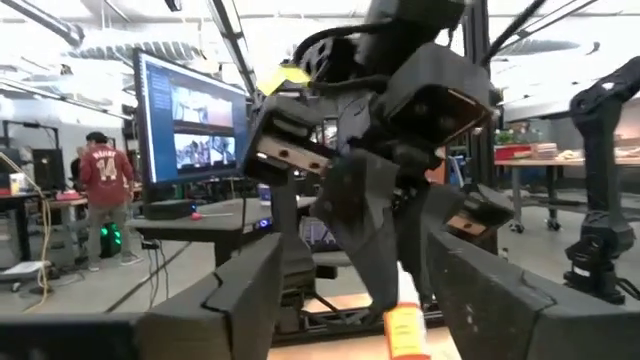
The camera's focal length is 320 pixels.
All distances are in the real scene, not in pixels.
The Euclidean distance from the point at (381,119) to the point at (290,273) measures 38 centimetres.
The point at (290,273) appears at a camera distance of 53 centimetres.
Given the point at (192,79) and the point at (289,32), the farther one from the lens is the point at (289,32).
Between the point at (69,215) and the point at (96,244), the distance is 45 centimetres.
